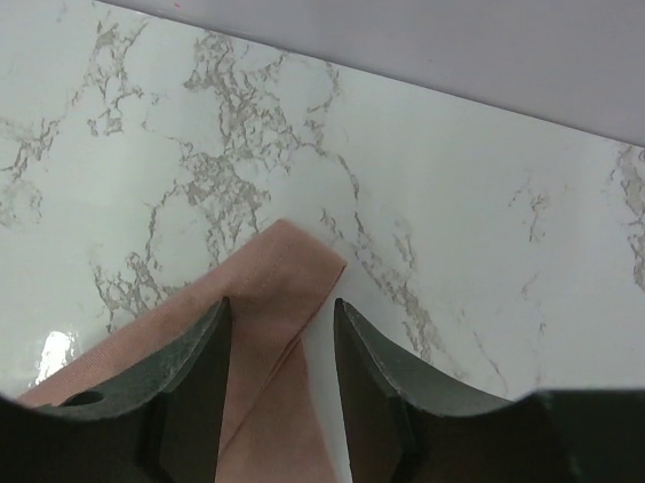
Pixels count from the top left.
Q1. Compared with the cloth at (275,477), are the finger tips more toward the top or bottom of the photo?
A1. top

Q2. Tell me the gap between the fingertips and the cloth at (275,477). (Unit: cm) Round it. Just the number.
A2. 6

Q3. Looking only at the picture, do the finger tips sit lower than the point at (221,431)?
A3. no

